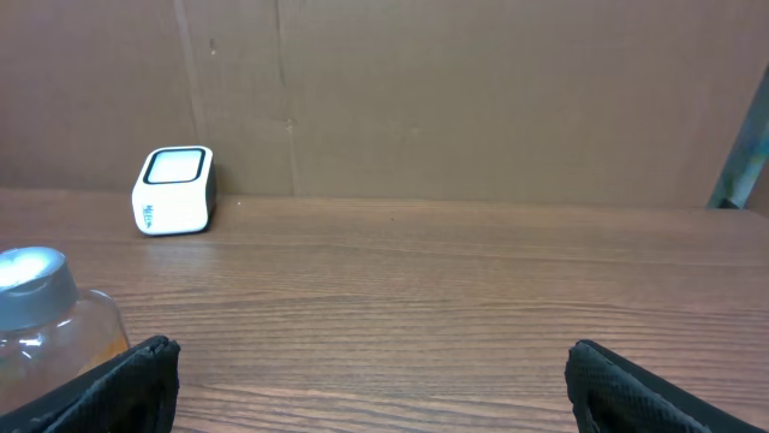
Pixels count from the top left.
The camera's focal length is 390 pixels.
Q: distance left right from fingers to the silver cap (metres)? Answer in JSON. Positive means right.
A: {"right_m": -0.147}
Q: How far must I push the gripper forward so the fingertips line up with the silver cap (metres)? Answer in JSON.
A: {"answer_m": 0.064}
